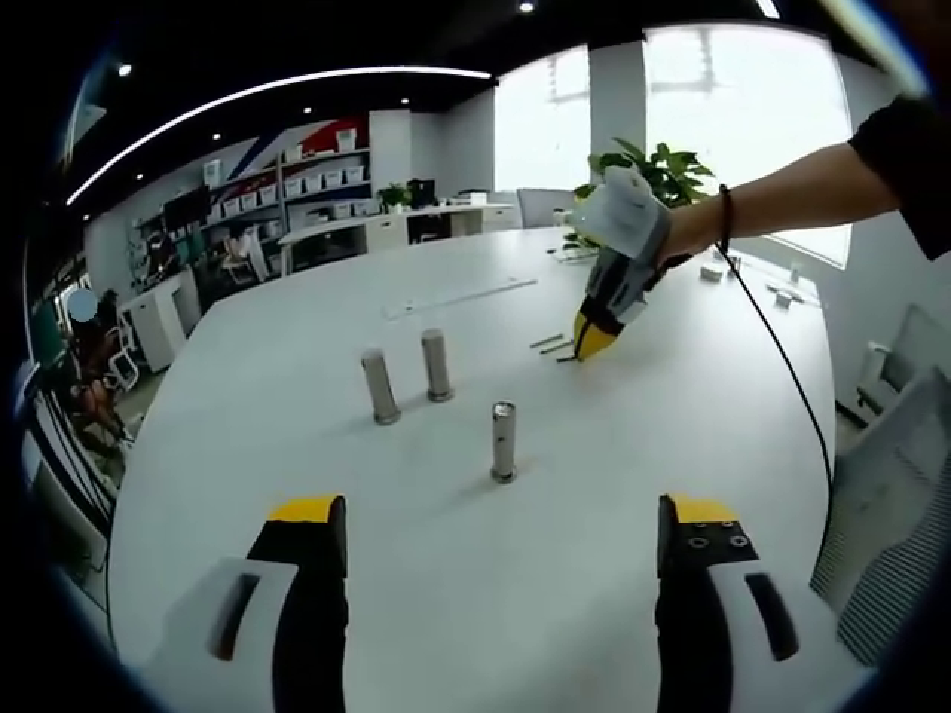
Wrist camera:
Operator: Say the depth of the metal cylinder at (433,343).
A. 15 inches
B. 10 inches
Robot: B
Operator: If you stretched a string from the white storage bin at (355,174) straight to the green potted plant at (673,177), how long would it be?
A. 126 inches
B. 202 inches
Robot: B
